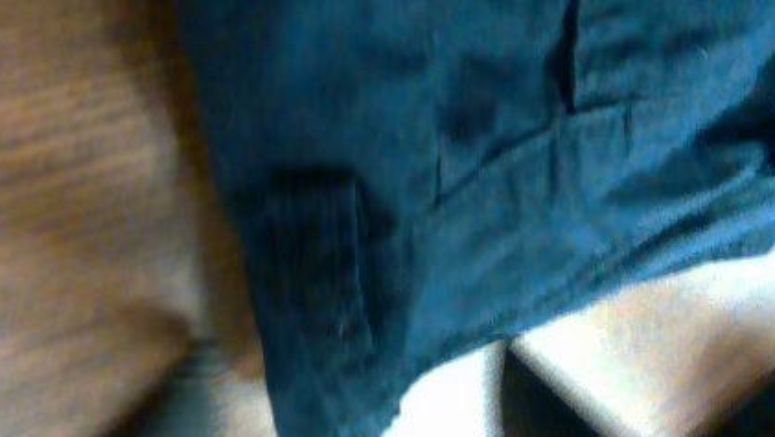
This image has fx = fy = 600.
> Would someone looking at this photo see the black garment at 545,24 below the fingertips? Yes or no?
no
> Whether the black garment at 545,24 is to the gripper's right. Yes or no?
yes
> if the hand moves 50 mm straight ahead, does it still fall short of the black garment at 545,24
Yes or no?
no
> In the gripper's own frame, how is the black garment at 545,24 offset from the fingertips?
right: 32 mm, up: 48 mm, forward: 27 mm
